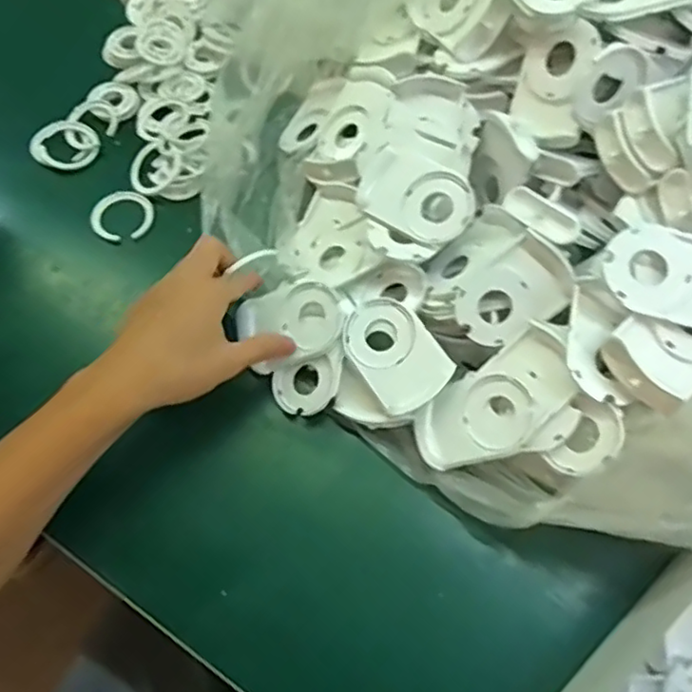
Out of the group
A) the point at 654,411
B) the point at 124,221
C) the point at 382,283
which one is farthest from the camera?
the point at 124,221

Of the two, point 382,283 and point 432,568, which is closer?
point 432,568

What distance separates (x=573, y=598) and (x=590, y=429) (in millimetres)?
122

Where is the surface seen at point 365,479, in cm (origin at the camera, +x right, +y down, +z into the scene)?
(1.4, 9.5, 45.3)

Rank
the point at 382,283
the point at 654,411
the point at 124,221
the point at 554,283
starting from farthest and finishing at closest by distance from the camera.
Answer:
1. the point at 124,221
2. the point at 382,283
3. the point at 554,283
4. the point at 654,411

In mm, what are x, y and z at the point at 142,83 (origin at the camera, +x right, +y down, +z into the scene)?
(-200, -258, 625)

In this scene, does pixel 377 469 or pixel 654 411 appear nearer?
pixel 654 411

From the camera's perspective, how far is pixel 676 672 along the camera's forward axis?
0.395 m

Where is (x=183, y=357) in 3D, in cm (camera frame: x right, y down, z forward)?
(-10.6, 0.8, 41.5)

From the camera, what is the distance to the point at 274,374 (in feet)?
1.605

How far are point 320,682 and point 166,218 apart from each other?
1.278ft

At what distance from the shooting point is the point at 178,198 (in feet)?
1.855

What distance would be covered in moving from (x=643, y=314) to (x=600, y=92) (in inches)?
7.16

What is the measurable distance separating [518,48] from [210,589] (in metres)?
0.452

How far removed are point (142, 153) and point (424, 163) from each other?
272 millimetres

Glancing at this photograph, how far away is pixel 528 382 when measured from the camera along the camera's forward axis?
16.65 inches

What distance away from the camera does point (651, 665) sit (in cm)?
40.5

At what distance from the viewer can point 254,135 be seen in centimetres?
59.3

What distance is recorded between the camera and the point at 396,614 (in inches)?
17.30

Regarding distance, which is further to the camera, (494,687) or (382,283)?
(382,283)

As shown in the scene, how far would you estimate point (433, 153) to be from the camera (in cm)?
47.4

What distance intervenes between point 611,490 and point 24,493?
1.148ft

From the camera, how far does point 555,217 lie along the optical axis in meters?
0.428
